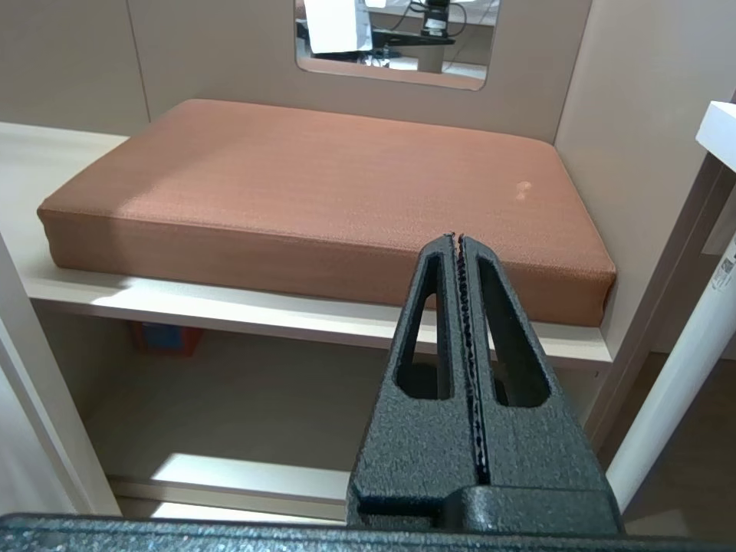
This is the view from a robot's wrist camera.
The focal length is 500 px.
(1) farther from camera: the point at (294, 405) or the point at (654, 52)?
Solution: point at (294, 405)
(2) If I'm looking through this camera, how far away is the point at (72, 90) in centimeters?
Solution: 91.9
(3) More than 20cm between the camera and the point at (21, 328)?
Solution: Yes
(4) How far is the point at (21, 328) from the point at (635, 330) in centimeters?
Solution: 64.0
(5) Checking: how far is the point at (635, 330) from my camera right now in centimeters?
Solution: 50.5
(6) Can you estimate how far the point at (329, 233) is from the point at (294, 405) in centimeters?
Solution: 43.4
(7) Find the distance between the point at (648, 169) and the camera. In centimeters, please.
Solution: 49.3
